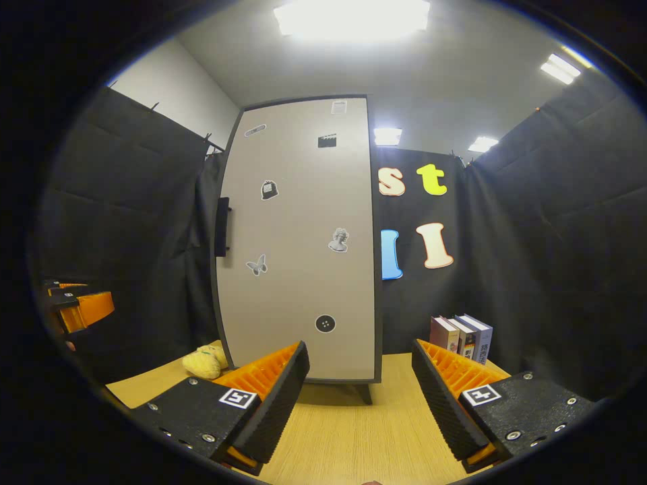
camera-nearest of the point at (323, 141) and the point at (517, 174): The point at (323, 141).
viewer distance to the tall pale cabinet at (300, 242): 44.9 centimetres.
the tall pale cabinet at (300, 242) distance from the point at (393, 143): 281.8 centimetres.
